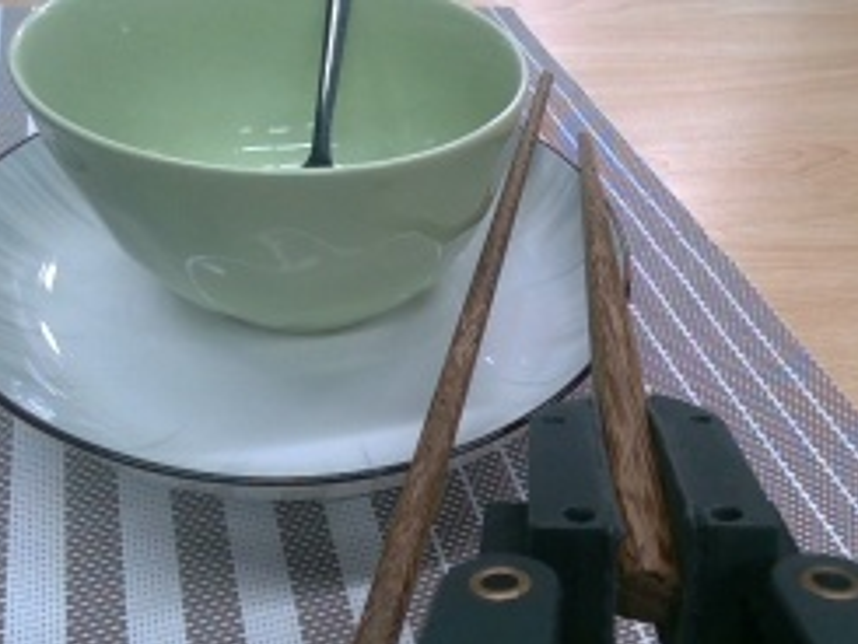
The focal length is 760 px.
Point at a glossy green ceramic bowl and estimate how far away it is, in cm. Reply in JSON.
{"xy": [162, 82], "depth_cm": 21.3}
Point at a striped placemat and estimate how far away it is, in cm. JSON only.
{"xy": [43, 596], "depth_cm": 16.1}
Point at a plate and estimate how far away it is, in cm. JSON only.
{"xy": [218, 404], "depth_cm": 19.4}
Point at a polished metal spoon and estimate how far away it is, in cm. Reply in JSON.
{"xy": [327, 61], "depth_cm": 22.2}
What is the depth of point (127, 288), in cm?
21.4
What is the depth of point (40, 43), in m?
0.176
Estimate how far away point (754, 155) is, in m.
0.345
